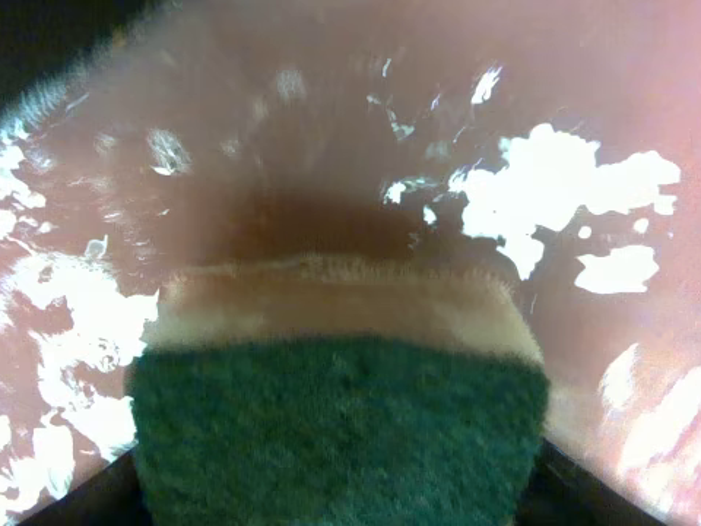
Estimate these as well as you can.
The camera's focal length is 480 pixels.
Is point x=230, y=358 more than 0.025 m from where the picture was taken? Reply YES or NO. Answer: YES.
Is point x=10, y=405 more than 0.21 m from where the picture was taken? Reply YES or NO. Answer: NO.
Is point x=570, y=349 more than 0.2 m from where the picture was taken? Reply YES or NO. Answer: NO.
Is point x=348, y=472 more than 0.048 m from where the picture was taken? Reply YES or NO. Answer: YES.
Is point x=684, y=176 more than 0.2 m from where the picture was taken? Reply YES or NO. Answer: NO.
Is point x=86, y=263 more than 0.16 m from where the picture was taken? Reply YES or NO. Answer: NO.
